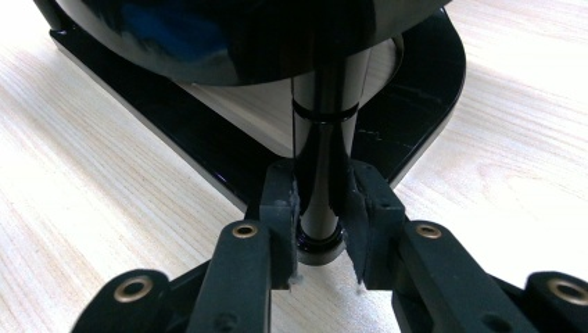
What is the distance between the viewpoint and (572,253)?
124mm

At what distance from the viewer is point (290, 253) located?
76 mm

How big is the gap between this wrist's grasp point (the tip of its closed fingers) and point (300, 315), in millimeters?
50

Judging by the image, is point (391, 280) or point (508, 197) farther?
point (508, 197)

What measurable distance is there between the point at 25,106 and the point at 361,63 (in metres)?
0.223

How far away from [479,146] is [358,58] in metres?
0.131

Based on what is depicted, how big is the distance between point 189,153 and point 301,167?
8.7cm

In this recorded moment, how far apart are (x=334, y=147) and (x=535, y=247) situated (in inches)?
4.33

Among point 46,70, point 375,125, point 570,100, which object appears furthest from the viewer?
point 46,70

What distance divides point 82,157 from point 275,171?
13.1 centimetres

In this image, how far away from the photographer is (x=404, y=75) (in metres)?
0.177

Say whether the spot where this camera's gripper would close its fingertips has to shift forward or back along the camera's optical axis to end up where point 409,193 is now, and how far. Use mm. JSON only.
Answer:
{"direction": "forward", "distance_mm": 29}

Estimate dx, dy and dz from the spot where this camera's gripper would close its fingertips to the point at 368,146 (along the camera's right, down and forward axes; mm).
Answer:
(26, -16, 29)

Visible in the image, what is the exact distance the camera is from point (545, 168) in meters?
0.150

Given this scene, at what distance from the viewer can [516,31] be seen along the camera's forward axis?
230 mm

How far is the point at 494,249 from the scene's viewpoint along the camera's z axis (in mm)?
125

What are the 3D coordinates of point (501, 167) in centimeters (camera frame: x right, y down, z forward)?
(10.5, 0.0, 15.1)

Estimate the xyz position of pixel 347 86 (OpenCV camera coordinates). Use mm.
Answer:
(12, -17, 66)

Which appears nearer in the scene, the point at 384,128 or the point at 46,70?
the point at 384,128

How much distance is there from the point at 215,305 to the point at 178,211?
10.0 cm

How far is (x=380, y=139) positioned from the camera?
0.476 feet

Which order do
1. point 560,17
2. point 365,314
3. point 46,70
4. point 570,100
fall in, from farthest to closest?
1. point 560,17
2. point 46,70
3. point 570,100
4. point 365,314

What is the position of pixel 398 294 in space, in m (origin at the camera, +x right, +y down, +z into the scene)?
(0.025, 0.031, 0.072)

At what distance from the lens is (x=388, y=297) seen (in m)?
0.116

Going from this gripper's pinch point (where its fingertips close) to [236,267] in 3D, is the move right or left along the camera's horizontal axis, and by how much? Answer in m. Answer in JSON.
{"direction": "left", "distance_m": 0.020}

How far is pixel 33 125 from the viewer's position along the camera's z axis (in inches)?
7.02
